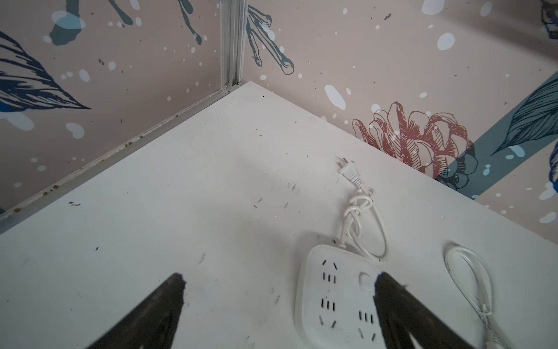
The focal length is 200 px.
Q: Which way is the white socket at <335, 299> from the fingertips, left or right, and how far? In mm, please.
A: 63 millimetres right.
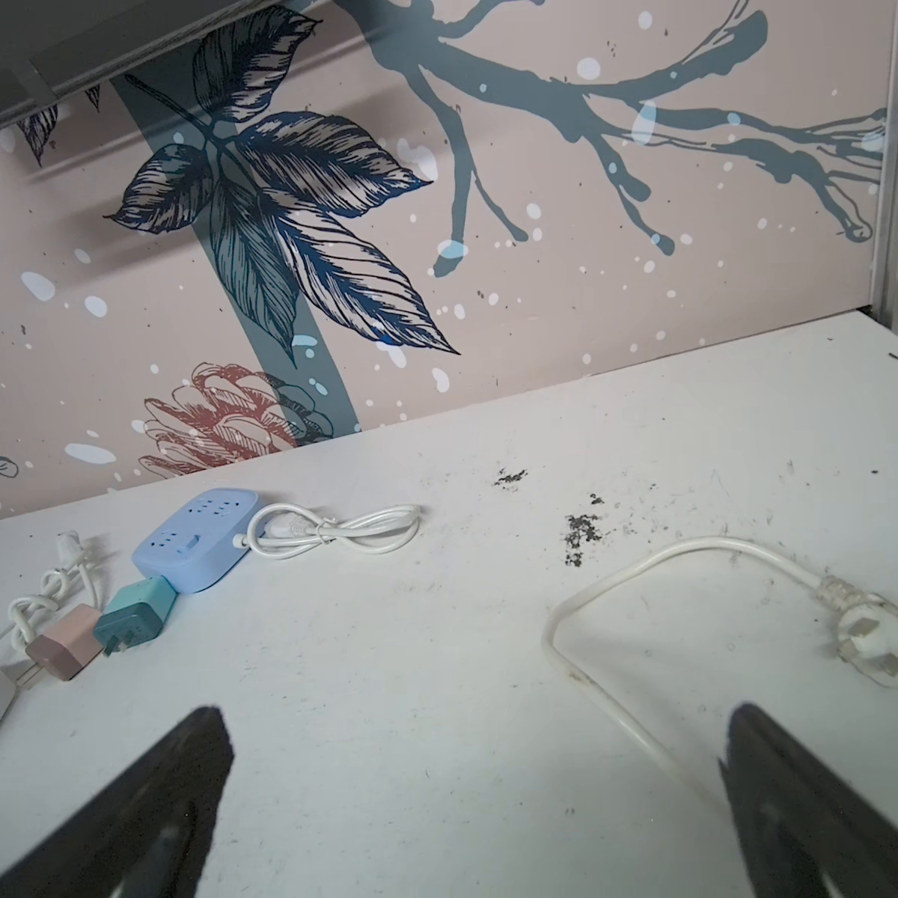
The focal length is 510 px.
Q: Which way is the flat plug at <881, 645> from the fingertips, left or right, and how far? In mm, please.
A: 176 millimetres right.
